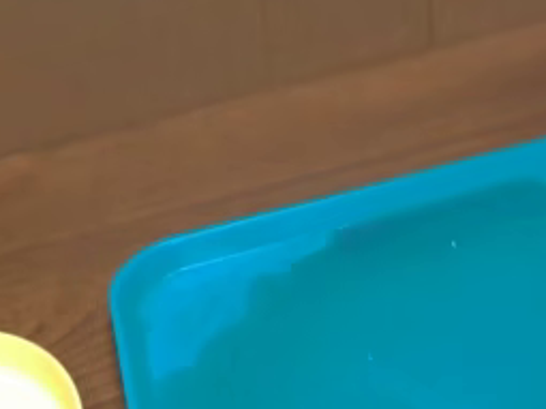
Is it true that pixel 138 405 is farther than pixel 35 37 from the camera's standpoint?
No

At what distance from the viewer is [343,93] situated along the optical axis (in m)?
0.596

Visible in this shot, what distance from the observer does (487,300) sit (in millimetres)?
359

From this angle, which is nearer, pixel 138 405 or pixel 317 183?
pixel 138 405

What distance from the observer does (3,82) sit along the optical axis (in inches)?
22.10

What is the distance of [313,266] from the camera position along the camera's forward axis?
39.5cm

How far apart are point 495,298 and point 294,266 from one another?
100 mm

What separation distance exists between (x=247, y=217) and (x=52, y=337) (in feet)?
0.439

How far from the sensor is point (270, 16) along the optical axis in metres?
0.606

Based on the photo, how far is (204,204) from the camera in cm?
47.1

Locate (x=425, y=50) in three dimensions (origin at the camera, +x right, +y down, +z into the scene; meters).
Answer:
(0.129, -0.136, 0.653)

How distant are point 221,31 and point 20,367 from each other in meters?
0.370

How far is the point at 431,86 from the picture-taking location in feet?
1.914

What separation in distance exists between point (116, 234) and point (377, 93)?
252 millimetres

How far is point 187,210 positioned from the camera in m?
0.468

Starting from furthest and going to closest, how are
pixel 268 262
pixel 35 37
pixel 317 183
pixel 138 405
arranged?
pixel 35 37 → pixel 317 183 → pixel 268 262 → pixel 138 405

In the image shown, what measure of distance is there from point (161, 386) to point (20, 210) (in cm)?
23.2

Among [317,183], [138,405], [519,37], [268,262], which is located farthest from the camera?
[519,37]

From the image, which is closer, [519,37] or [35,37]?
[35,37]

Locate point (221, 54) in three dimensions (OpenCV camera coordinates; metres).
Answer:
(-0.046, -0.130, 0.608)

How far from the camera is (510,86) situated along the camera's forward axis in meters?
0.562

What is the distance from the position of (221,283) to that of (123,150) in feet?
0.704

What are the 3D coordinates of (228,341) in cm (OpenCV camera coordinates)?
(-2.3, 6.8, 35.0)
